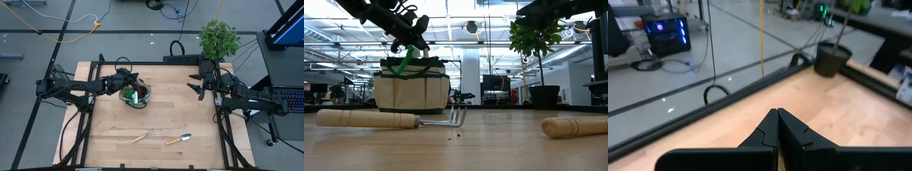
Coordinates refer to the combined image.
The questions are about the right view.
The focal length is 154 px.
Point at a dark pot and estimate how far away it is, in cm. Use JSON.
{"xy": [832, 58], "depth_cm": 51.3}
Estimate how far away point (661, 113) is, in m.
1.37
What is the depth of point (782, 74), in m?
0.53
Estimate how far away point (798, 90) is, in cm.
49.1
